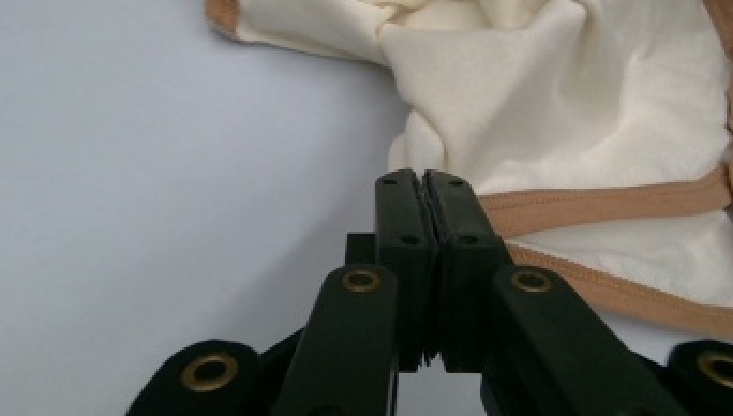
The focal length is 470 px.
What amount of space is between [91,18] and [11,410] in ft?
0.442

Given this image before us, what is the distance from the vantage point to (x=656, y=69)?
0.583ft

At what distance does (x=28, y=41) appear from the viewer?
168mm

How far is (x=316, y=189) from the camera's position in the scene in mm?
150

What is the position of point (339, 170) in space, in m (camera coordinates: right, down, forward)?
(-0.009, -0.012, 0.153)

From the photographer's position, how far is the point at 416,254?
0.081m

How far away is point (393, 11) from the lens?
6.71 inches

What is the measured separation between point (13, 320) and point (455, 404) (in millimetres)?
119

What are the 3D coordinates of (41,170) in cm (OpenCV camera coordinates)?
(-10.0, -1.2, 14.6)

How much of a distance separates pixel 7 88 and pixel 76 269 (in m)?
0.073

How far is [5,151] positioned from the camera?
147mm

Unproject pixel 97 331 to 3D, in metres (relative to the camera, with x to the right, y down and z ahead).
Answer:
(-0.071, 0.033, 0.126)

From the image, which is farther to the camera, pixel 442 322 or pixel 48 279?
pixel 48 279

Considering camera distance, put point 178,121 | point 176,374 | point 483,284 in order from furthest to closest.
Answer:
point 178,121 > point 483,284 > point 176,374

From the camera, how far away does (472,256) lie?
8.0cm

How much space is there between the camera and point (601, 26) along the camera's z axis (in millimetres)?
155

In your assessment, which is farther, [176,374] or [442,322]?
[442,322]

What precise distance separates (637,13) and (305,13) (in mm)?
129

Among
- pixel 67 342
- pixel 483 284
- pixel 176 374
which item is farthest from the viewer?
pixel 67 342

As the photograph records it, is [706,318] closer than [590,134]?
Yes

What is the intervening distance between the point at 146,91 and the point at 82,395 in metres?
0.098

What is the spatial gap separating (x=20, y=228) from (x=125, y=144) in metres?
0.038

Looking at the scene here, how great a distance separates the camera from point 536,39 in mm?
138
